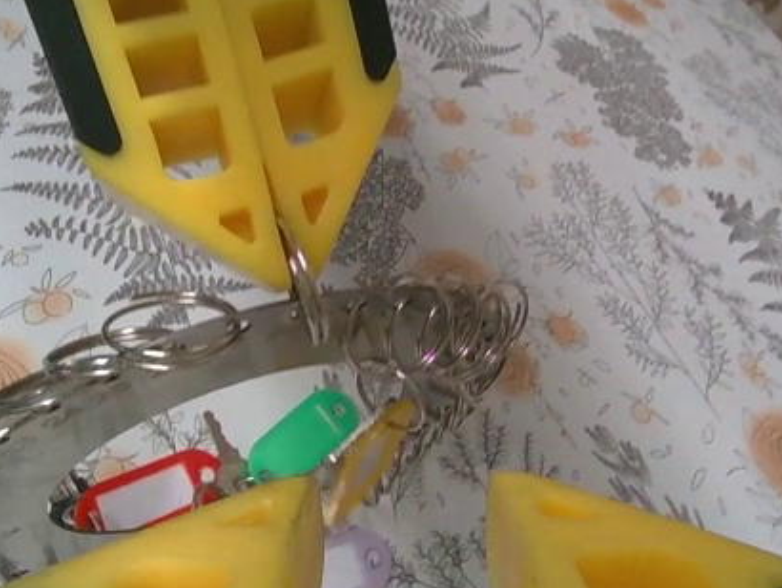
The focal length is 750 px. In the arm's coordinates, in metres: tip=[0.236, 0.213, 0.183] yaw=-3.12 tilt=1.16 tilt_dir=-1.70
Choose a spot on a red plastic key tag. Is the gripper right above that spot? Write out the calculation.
Red plastic key tag: at (140, 497)
Going straight down, the gripper lands: below the image
Error right in the image ≈ -0.034 m
Error up in the image ≈ 0.057 m
Image right, in the arm's axes = (cos(yaw), sin(yaw)) = (cos(-3.12), sin(-3.12)) = (-1.000, -0.022)
Image up, in the arm's axes = (-sin(yaw), cos(yaw)) = (0.022, -1.000)
Move = error right * image right + error up * image up = -0.034 * (-1.000, -0.022) + 0.057 * (0.022, -1.000) = (0.035, -0.056) m
New position = tip + move = (0.236, 0.213) + (0.035, -0.056) = (0.271, 0.157) m
Distance to move = sqrt(0.035^2 + (-0.056)^2) = 0.066 m
Lined up (within 0.02 m)? 0.066 >= 0.02, so no
